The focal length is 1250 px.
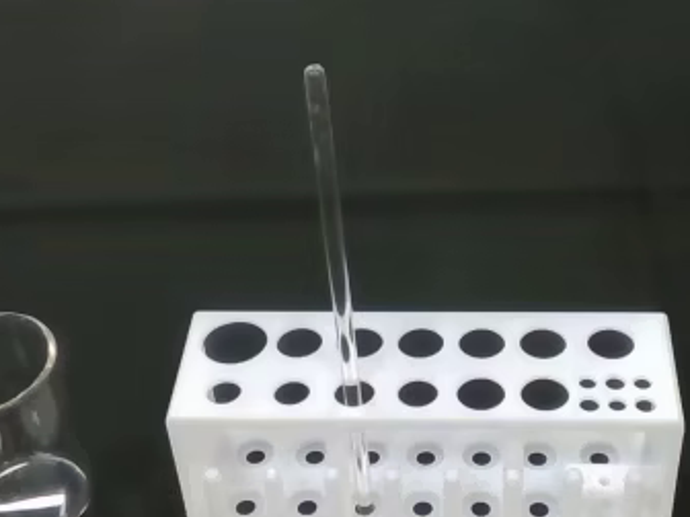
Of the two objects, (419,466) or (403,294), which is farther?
(403,294)

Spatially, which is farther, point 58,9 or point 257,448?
point 58,9

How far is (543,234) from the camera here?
2.541ft

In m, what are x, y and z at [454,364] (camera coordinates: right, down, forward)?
(0.050, 0.049, 0.571)

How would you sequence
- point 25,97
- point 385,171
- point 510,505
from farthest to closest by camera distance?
point 25,97 > point 385,171 > point 510,505

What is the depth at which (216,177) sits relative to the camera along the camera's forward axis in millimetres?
838

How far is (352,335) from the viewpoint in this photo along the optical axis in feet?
1.801

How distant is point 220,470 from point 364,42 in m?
0.473

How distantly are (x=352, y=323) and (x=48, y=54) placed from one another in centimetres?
51.4

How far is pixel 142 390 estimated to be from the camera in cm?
69.4

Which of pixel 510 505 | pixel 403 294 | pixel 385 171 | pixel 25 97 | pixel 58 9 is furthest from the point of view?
pixel 58 9

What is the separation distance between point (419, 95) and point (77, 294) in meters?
0.292

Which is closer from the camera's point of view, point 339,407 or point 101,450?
point 339,407

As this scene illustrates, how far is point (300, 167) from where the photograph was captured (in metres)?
0.843

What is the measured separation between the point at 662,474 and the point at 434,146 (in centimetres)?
35.3

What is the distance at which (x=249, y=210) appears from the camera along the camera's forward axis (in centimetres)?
81.0

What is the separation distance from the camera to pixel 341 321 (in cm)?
54.2

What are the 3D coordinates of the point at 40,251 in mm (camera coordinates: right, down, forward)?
(-187, -4, 791)

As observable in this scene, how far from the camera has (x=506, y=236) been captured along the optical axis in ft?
2.542

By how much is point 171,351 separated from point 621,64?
0.414 metres

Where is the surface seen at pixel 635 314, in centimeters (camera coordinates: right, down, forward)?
(13.8, 2.7, 58.7)

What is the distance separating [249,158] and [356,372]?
0.318 m

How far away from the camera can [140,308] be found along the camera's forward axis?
29.31 inches
